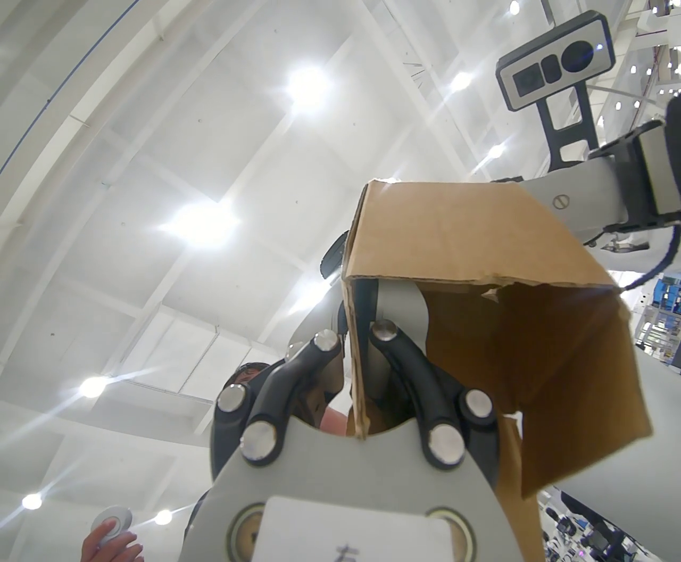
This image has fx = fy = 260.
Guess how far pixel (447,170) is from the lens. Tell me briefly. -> About 3.99 m.
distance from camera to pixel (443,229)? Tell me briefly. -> About 0.10 m from the camera.
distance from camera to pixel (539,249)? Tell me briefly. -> Roughly 0.09 m.
